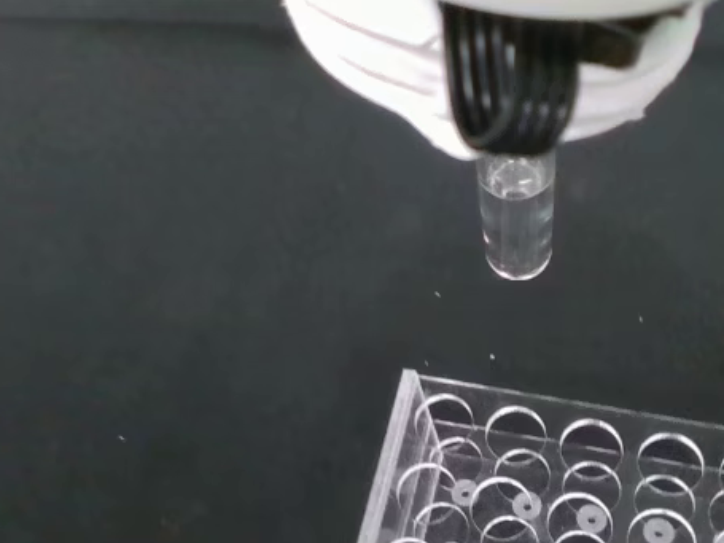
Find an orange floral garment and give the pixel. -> No orange floral garment in view
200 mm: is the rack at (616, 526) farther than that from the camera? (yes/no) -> Yes
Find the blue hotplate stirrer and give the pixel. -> Blue hotplate stirrer not found
